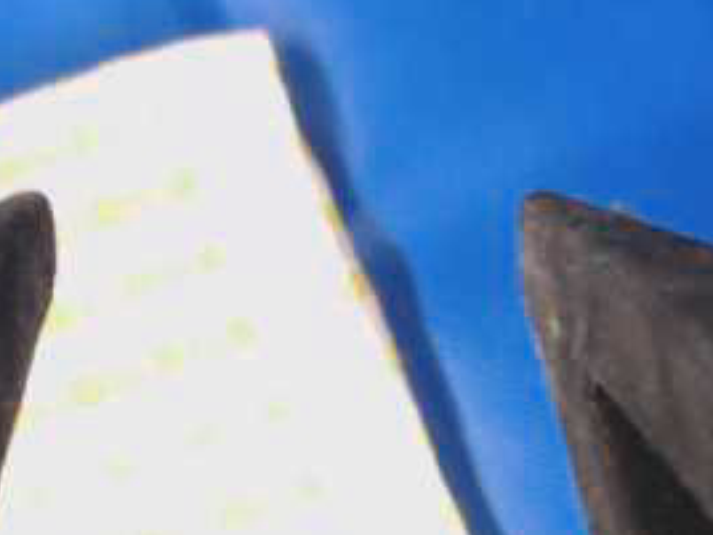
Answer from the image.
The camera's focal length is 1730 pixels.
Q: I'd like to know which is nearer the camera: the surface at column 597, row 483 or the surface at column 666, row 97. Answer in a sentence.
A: Of the two, the surface at column 597, row 483 and the surface at column 666, row 97, the one nearest the camera is the surface at column 597, row 483.
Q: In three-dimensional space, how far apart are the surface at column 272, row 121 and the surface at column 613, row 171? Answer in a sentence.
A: Measured in 3D, the distance from the surface at column 272, row 121 to the surface at column 613, row 171 is 59 millimetres.
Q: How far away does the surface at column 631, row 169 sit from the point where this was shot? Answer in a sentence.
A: In this image, the depth of the surface at column 631, row 169 is roughly 298 millimetres.
